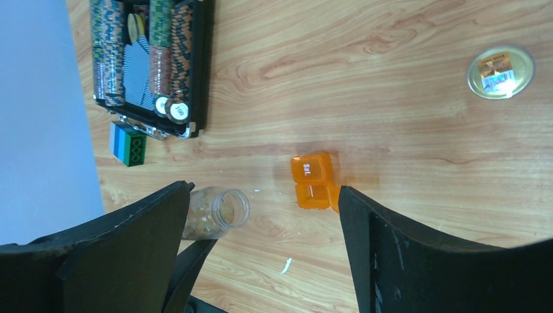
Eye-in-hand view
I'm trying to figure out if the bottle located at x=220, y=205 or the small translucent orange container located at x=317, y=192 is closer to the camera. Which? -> The bottle is nearer the lens.
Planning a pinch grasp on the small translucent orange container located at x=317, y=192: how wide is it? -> Somewhere near 4.2 cm.
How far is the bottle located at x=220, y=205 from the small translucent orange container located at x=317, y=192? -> It's about 10.7 cm.
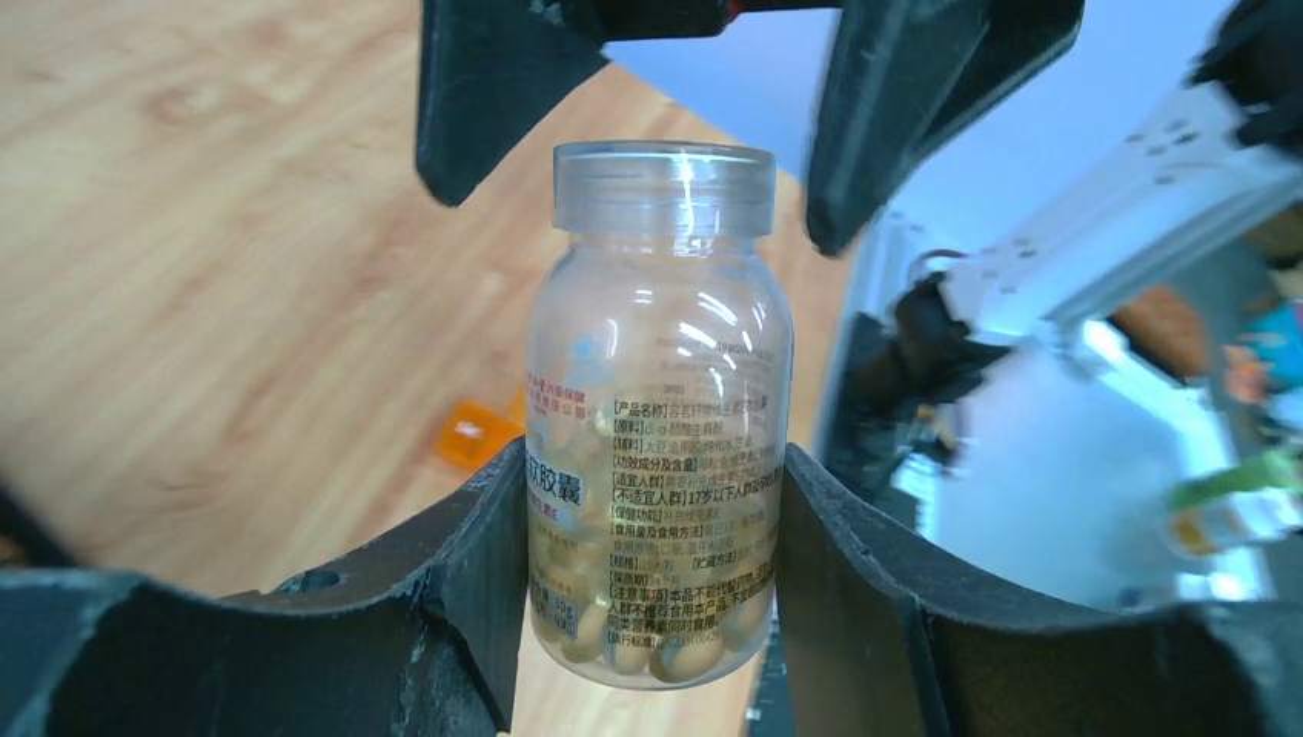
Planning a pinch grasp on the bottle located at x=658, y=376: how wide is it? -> Somewhere near 4.6 cm.
